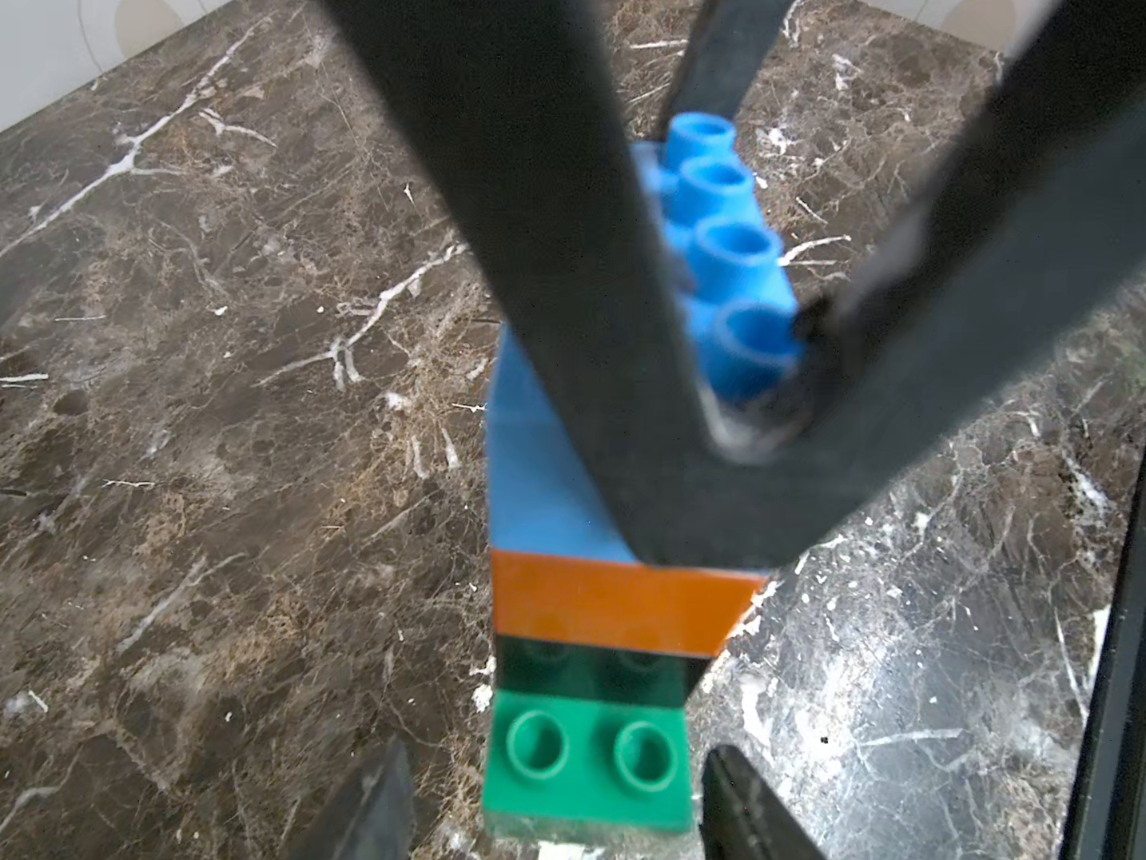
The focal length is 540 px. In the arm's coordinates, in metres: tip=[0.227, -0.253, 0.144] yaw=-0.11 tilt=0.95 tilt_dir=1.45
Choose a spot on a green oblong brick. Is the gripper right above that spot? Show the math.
Green oblong brick: at (587, 760)
Spot straight below the gripper: (551, 775)
Error right in the image ~ 0.006 m
Error up in the image ~ 0.002 m
Image right, in the arm's axes = (cos(yaw), sin(yaw)) = (cos(-0.11), sin(-0.11)) = (0.994, -0.110)
Image up, in the arm's axes = (-sin(yaw), cos(yaw)) = (0.110, 0.994)
Move = error right * image right + error up * image up = 0.006 * (0.994, -0.110) + 0.002 * (0.110, 0.994) = (0.006, 0.001) m
New position = tip + move = (0.227, -0.253) + (0.006, 0.001) = (0.233, -0.252) m
Distance to move = sqrt(0.006**2 + 0.001**2) = 0.006 m
Lined up (within 0.02 m)? 0.006 < 0.02, so yes
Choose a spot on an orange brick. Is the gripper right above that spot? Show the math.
Orange brick: at (622, 609)
Spot straight below the gripper: (551, 775)
Error right in the image ~ 0.008 m
Error up in the image ~ 0.017 m
Image right, in the arm's axes = (cos(yaw), sin(yaw)) = (cos(-0.11), sin(-0.11)) = (0.994, -0.110)
Image up, in the arm's axes = (-sin(yaw), cos(yaw)) = (0.110, 0.994)
Move = error right * image right + error up * image up = 0.008 * (0.994, -0.110) + 0.017 * (0.110, 0.994) = (0.010, 0.016) m
New position = tip + move = (0.227, -0.253) + (0.010, 0.016) = (0.237, -0.237) m
Distance to move = sqrt(0.010**2 + 0.016**2) = 0.019 m
Lined up (within 0.02 m)? 0.019 < 0.02, so yes
